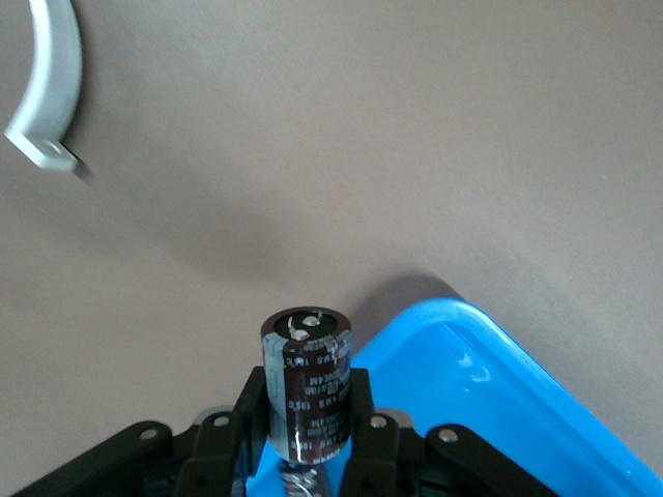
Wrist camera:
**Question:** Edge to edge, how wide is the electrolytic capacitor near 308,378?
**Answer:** 0.027 m

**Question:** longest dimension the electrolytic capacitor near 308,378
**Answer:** 0.053 m

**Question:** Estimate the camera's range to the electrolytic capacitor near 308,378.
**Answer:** 0.125 m

